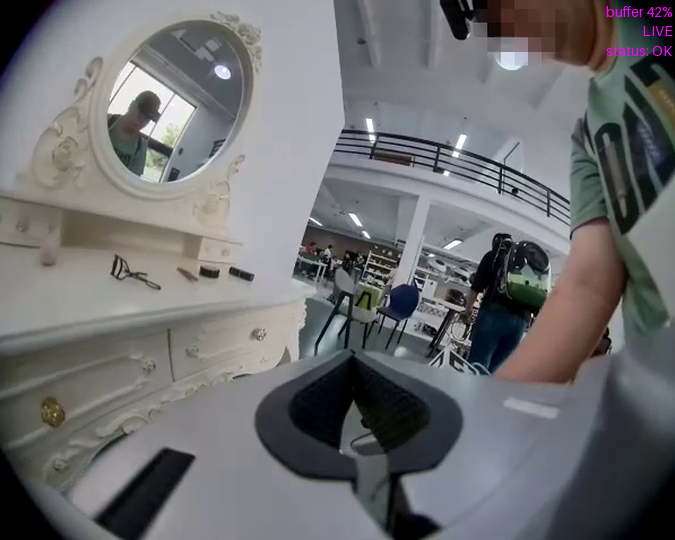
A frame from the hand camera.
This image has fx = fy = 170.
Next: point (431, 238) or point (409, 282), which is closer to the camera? It looks like point (409, 282) is nearer.
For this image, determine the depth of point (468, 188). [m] Close to 2.27 m.
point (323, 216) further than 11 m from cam no
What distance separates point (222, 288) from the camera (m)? 0.33 m or so.
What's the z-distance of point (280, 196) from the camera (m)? It's about 0.86 m away.
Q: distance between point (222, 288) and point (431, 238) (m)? Best guess: 4.93 m.
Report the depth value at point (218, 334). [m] It's roughly 0.30 m from the lens.
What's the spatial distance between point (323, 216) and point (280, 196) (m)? The distance is about 4.56 m.
